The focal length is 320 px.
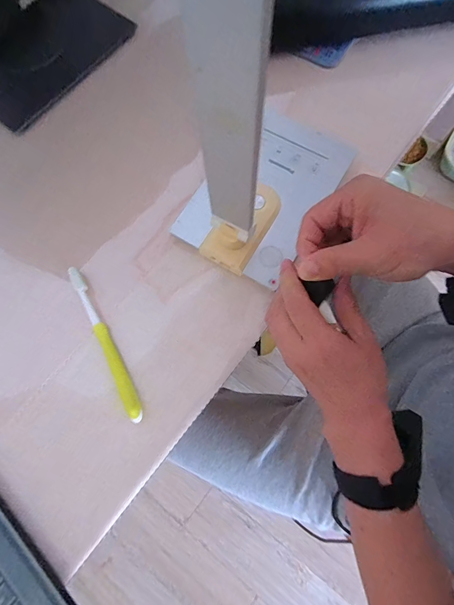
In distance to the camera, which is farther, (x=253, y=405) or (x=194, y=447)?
(x=253, y=405)

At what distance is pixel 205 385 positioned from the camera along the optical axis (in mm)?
349

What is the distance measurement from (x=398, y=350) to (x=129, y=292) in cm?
44.1

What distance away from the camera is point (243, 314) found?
14.31 inches

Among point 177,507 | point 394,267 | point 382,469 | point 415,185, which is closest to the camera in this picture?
point 394,267

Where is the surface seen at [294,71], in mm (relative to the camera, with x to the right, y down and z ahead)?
(103, -351, 483)

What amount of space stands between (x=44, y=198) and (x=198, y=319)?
32.2 centimetres

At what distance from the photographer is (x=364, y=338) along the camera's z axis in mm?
282

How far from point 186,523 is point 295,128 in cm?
109.6

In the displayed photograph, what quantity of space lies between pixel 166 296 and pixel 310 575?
3.457 ft

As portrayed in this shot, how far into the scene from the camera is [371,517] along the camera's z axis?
29.3 cm

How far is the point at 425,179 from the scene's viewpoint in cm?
121.9

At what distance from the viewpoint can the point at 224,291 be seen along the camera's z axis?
0.369 m

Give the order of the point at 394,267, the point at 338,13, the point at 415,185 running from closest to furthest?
the point at 394,267
the point at 338,13
the point at 415,185

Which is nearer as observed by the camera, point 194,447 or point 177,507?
point 194,447

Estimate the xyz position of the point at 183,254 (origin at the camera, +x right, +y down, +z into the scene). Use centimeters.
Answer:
(-5.1, -5.7, 37.7)

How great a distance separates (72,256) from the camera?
0.496m

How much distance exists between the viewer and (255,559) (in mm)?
968

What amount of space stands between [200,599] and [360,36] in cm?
138.8

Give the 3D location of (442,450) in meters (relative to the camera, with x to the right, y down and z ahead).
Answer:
(0.233, 0.161, 0.345)

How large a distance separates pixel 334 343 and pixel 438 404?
226 millimetres

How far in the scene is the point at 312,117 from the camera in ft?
1.743

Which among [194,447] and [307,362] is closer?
[307,362]
